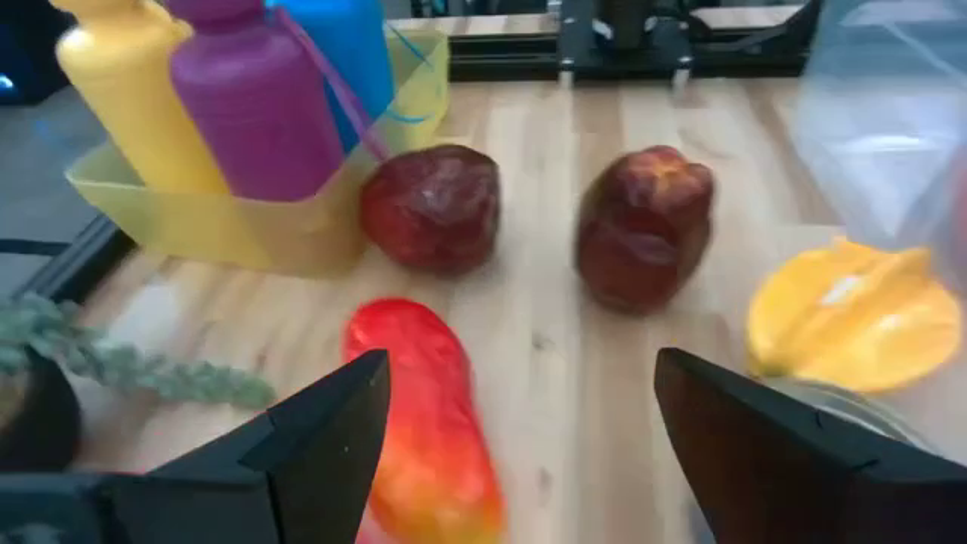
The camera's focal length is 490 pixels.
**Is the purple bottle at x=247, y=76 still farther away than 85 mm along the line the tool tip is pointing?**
yes

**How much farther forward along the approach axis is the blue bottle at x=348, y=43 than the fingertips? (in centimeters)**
22.7 cm

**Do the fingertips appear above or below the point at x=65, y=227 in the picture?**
below

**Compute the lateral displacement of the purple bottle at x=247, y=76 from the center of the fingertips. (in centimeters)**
12.5 cm to the left

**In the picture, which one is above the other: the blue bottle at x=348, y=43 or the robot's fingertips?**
the blue bottle at x=348, y=43

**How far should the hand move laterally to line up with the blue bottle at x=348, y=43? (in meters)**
0.095 m to the left

